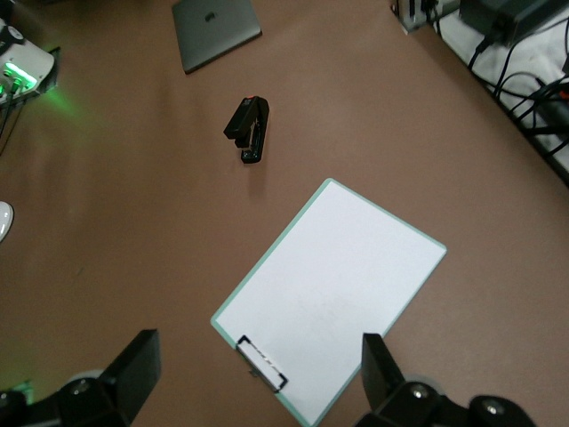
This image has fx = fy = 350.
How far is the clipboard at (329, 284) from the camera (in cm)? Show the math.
Physical span ~ 30.4 cm
Endpoints: (260, 376), (384, 211)
Span in the image = sqrt((384 - 260)**2 + (376 - 211)**2) = 206 px
Depth = focal length * physical span / span in the image = 350 * 30.4 / 206 = 51.7 cm
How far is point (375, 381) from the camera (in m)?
0.126
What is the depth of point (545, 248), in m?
0.440
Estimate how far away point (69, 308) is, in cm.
66.2
